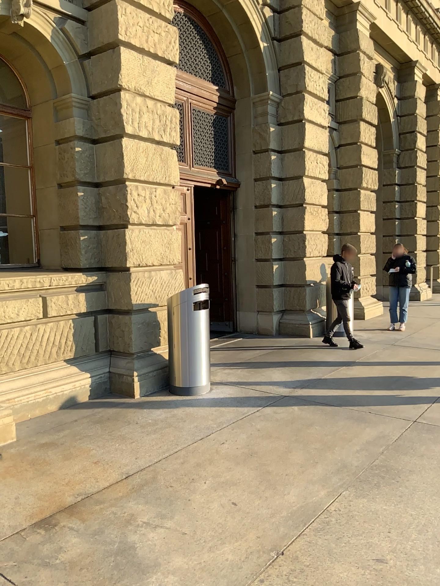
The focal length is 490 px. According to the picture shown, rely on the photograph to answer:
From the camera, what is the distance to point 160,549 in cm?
269

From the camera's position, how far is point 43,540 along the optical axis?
2.81m

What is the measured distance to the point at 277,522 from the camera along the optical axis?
2924mm

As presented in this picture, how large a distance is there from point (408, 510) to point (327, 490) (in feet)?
1.69

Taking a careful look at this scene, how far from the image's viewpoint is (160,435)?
4.37 m

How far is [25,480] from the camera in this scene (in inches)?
139

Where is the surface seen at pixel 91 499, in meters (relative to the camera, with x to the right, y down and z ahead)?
(-0.85, 1.42, 3.24)

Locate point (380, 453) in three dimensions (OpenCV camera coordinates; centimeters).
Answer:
(127, 132, 384)

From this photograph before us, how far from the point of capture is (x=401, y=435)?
13.7 feet

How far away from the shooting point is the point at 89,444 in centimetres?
417

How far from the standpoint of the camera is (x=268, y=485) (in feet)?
11.1

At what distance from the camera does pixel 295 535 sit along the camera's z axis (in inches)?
110

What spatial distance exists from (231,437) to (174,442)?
501 mm

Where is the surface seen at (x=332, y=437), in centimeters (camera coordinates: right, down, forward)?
(98, 130, 420)
